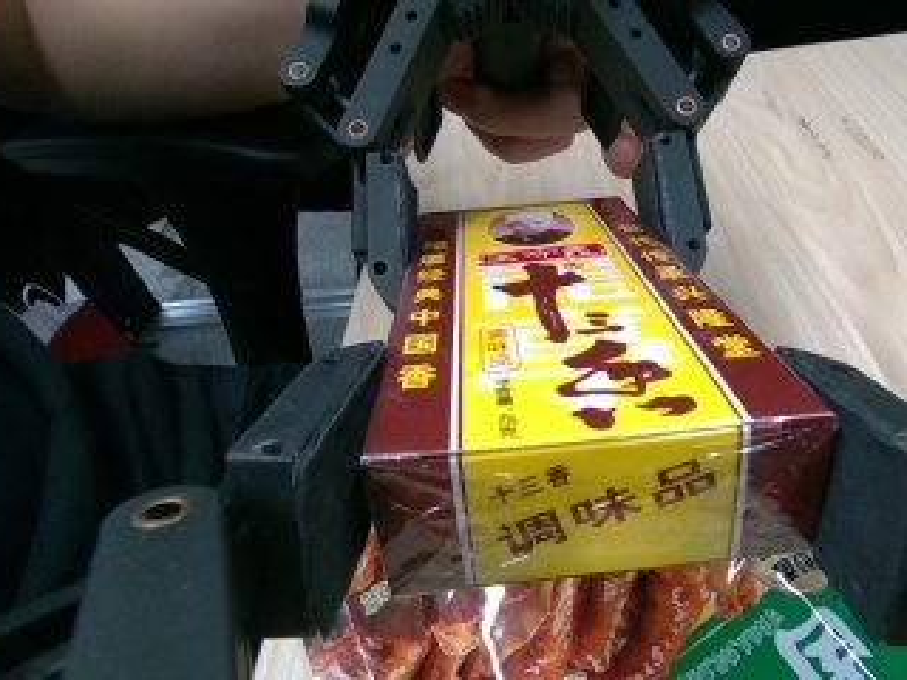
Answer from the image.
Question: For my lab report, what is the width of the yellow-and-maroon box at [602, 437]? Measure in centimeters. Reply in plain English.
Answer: It's about 5.4 cm across.

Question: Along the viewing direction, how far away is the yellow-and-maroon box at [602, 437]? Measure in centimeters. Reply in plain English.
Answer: It's 7.2 cm away.

